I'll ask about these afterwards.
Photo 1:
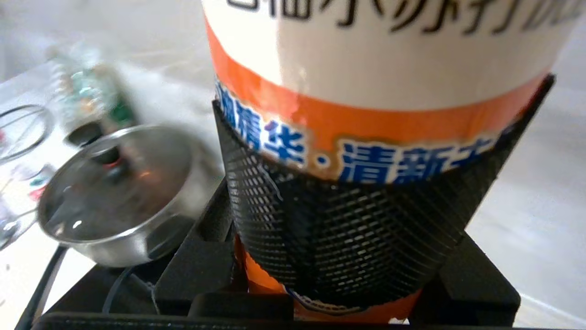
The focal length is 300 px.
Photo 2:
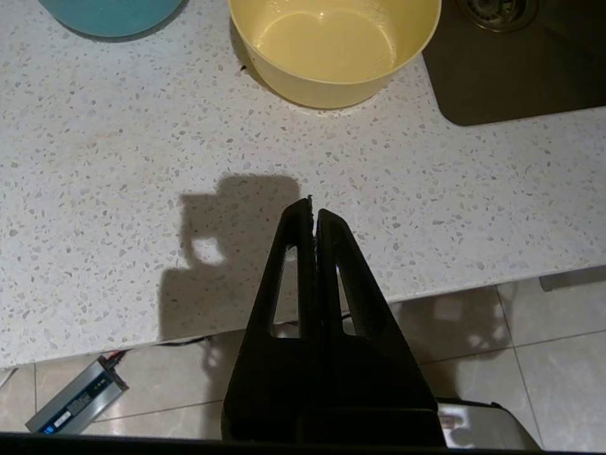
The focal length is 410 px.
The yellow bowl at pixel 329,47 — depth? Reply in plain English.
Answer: It's about 309 mm away.
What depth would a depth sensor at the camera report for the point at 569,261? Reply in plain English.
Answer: 283 mm, roughly.
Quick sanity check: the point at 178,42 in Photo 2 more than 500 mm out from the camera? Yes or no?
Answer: No.
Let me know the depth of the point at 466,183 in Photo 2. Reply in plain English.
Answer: 296 mm from the camera.
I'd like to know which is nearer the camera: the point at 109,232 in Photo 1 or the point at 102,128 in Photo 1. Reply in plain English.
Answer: The point at 109,232 in Photo 1 is nearer.
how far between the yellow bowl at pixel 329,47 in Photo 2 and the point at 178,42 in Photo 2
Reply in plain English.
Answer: Close to 113 mm.
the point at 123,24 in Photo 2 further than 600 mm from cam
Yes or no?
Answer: No.
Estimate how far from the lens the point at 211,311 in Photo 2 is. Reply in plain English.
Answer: It's 255 mm away.
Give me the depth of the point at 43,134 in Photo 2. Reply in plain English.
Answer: I'd say 276 mm.
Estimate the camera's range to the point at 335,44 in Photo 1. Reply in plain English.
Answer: Depth: 41 mm.
